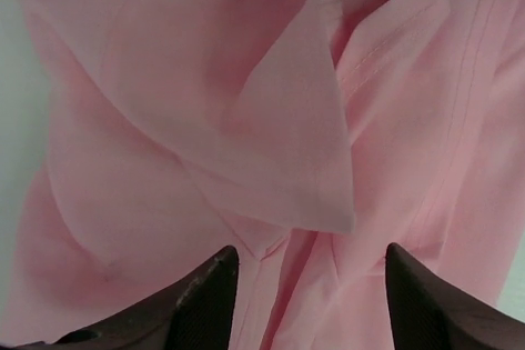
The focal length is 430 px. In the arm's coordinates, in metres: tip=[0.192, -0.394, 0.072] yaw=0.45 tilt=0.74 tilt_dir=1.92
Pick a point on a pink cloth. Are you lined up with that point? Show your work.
Pink cloth: pixel (263, 109)
Going straight down, the gripper lands at: (299, 228)
Gap right in the image ≈ -0.014 m
Gap up in the image ≈ 0.051 m
Image right, in the arm's axes = (cos(yaw), sin(yaw)) = (cos(0.45), sin(0.45)) = (0.900, 0.435)
Image up, in the arm's axes = (-sin(yaw), cos(yaw)) = (-0.435, 0.900)
Move = gap right * image right + gap up * image up = -0.014 * (0.900, 0.435) + 0.051 * (-0.435, 0.900) = (-0.035, 0.040) m
Target = tip + move = (0.192, -0.394) + (-0.035, 0.040) = (0.157, -0.354) m
Length of the move = sqrt((-0.035)^2 + 0.040^2) = 0.053 m
Lined up (within 0.02 m)? 0.053 >= 0.02, so no
